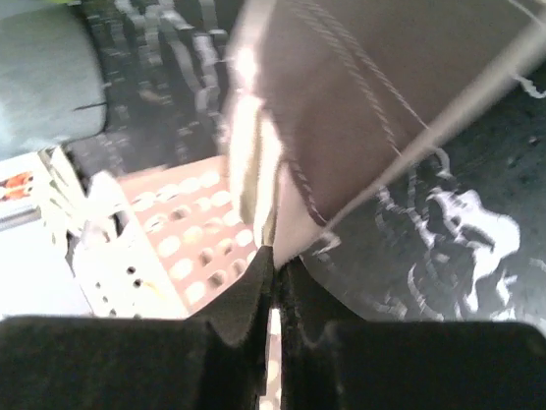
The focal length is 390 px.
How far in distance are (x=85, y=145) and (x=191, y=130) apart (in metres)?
0.258

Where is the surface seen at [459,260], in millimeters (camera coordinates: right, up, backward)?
(83, -25, -169)

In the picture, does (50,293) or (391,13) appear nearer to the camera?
(391,13)

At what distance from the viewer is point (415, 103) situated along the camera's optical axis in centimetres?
15.8

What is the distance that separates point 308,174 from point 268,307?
129 millimetres

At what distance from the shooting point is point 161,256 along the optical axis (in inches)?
8.44

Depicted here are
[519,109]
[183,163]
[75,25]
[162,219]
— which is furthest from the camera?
[75,25]

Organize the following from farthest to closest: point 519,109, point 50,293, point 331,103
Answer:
point 50,293 → point 331,103 → point 519,109

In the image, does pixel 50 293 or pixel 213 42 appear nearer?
pixel 213 42

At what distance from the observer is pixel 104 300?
37.6 cm

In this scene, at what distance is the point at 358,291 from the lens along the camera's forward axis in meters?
0.222

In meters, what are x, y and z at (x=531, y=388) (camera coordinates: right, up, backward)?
(0.020, -0.014, -0.029)

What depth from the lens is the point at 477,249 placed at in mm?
161

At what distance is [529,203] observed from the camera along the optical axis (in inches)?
5.52

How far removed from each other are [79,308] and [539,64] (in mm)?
963

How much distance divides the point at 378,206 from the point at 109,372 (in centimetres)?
17.5

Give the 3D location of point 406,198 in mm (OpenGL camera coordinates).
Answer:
(62, 3, -178)

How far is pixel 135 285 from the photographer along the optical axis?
1.279 ft

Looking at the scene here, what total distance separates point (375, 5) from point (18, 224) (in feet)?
3.126

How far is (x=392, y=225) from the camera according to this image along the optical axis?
0.622 ft

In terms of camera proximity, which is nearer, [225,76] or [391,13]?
[391,13]

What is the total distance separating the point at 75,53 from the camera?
1.188ft
